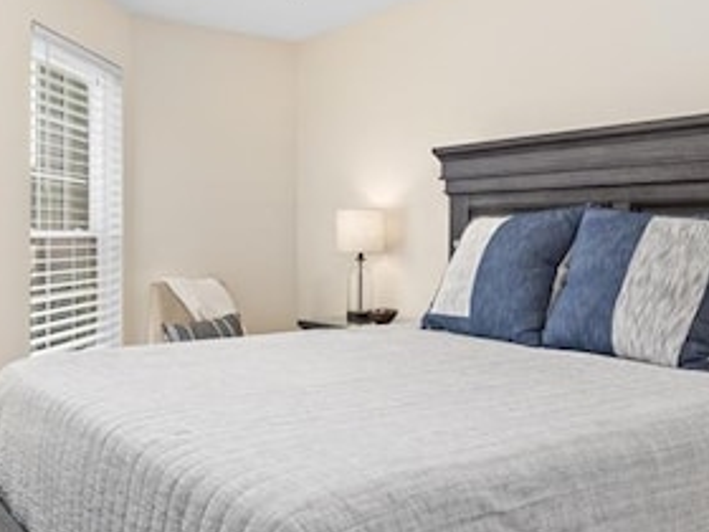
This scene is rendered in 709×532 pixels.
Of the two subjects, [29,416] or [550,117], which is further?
[550,117]

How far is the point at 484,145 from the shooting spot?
3.42 metres

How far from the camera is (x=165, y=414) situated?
1557 millimetres

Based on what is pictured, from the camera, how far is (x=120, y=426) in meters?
1.50

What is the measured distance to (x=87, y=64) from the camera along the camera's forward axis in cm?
373

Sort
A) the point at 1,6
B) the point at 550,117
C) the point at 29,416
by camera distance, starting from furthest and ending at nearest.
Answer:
1. the point at 550,117
2. the point at 1,6
3. the point at 29,416

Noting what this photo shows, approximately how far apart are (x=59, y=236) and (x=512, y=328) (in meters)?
2.22

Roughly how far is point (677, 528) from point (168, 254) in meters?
3.36

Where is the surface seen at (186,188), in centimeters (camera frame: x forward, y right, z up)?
(444, -103, 47)

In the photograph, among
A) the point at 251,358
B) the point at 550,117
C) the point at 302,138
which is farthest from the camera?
the point at 302,138

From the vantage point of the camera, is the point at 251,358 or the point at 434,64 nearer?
the point at 251,358

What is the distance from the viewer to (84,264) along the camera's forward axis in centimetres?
387

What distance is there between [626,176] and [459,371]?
3.97 ft

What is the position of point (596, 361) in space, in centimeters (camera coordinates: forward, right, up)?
(231, 69, -27)

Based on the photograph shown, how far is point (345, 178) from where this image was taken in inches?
180

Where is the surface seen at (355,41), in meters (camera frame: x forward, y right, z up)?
(4.47, -0.01, 1.33)

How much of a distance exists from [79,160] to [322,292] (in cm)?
172

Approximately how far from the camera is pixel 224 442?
1.37 meters

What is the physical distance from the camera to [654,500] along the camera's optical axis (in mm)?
1493

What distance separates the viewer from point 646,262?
2421 mm

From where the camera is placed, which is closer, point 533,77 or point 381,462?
point 381,462

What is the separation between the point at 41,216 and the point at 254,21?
177 cm

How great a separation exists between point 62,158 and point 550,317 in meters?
2.45
